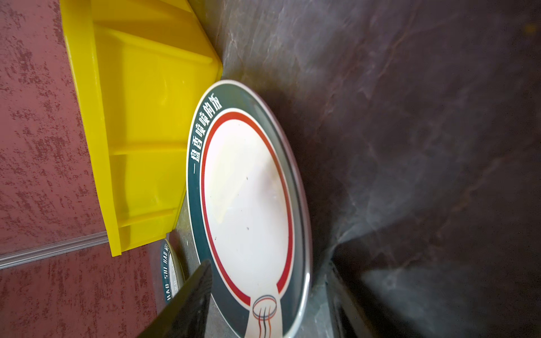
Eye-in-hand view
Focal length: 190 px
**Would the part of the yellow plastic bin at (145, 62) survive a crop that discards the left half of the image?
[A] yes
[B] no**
B

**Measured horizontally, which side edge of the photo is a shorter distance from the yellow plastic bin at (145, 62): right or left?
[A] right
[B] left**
B

